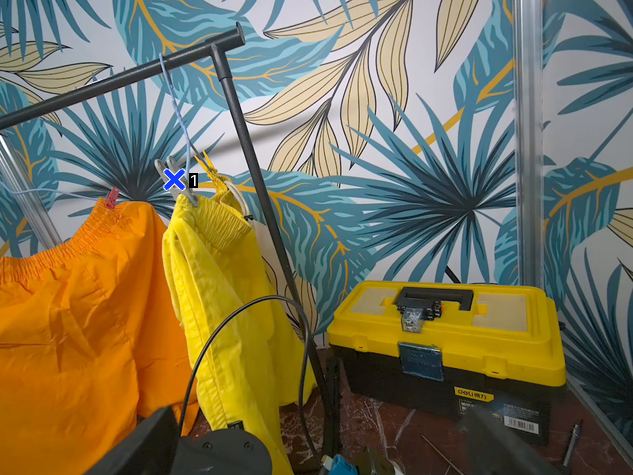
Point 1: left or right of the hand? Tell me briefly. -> Left, judging by the image.
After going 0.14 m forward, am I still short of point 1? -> yep
